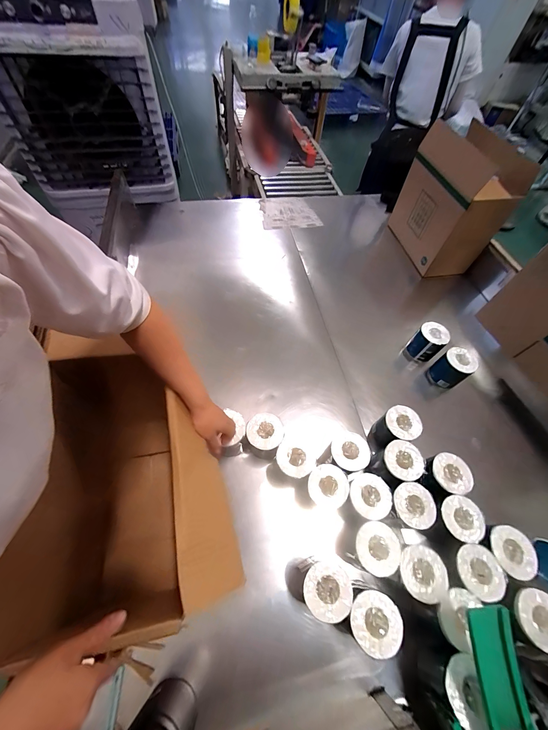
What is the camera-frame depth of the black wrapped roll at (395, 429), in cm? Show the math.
Opposite edges: (370, 429), (422, 429)
True size across the line of sight ~ 15.0 cm
Size in the image = 422 - 370 = 52 px
Focal length ~ 270 px
Depth = focal length * true size / size in the image = 270 * 15.0 / 52 = 77.9 cm
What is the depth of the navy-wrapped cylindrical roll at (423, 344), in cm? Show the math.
Opposite edges: (441, 324), (410, 360)
True size across the line of sight ~ 16.2 cm
Size in the image = sqrt((441 - 410)**2 + (360 - 324)**2) = 48 px
Depth = focal length * true size / size in the image = 270 * 16.2 / 48 = 91.1 cm
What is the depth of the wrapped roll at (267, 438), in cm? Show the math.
Opposite edges: (264, 412), (264, 459)
True size across the line of sight ~ 12.6 cm
Size in the image = 459 - 412 = 47 px
Depth = focal length * true size / size in the image = 270 * 12.6 / 47 = 72.4 cm
